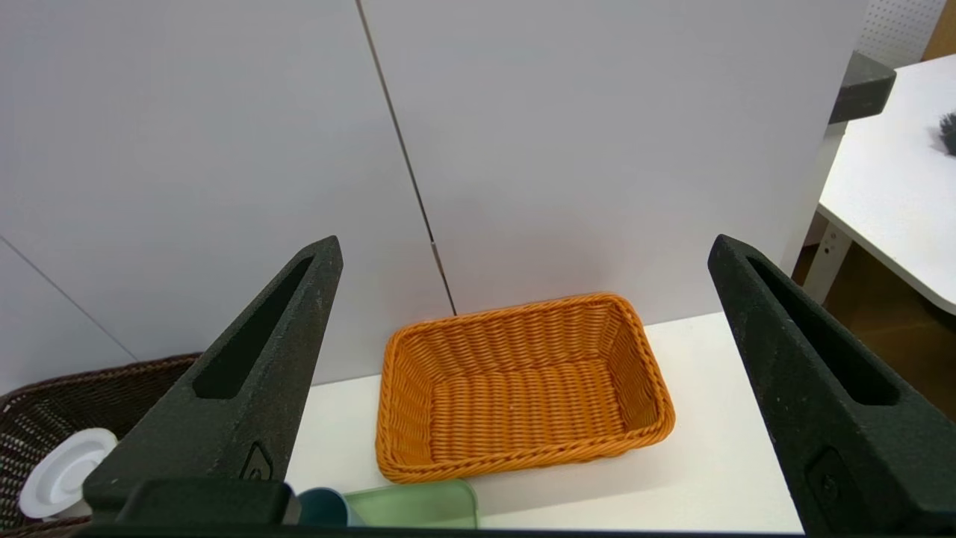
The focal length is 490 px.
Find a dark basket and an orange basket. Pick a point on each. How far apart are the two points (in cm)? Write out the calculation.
Dark basket: at (104, 398), depth ~ 61.9 cm
Orange basket: at (523, 385), depth ~ 61.2 cm
Difference in the image plane ~ 53.9 cm
Depth difference = 61.9 - 61.2 = 0.7 cm
Total distance = sqrt(difference in the image plane**2 + depth difference**2) = sqrt(53.9**2 + 0.7**2) = 53.9 cm
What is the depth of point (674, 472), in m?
0.510
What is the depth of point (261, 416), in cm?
7.5
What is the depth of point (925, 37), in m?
1.135
